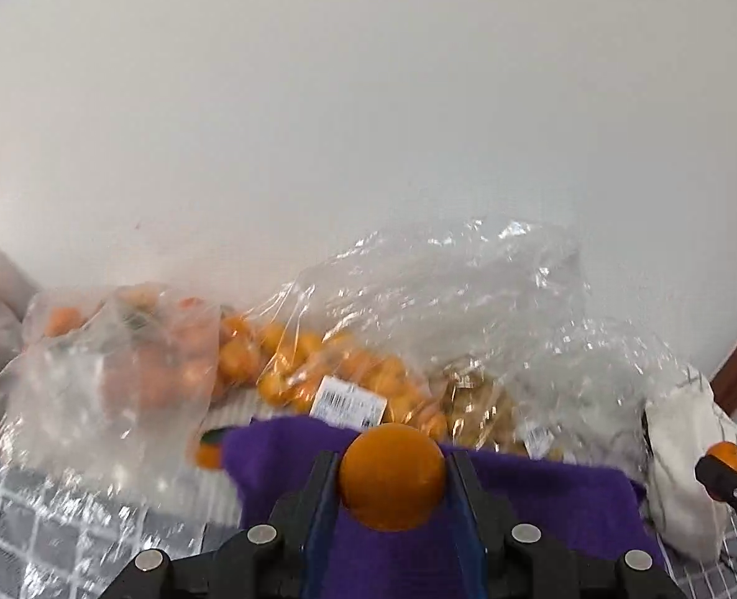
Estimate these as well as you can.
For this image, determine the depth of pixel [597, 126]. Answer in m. Looks like 0.287 metres.
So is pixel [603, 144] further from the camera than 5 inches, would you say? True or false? True
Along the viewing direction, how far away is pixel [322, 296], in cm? About 31.5 centimetres.
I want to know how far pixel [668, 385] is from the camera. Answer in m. Depth: 0.396 metres.
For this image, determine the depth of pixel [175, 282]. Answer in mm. Maybe 360 millimetres.
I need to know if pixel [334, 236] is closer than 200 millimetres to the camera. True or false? False
